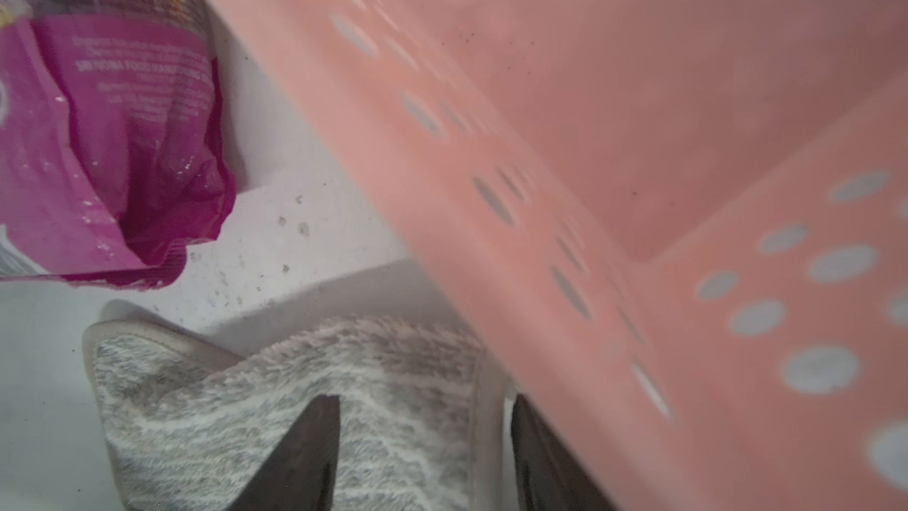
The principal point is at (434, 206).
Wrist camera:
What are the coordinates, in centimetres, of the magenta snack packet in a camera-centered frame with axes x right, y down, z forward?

(-9.8, -0.7, 10.1)

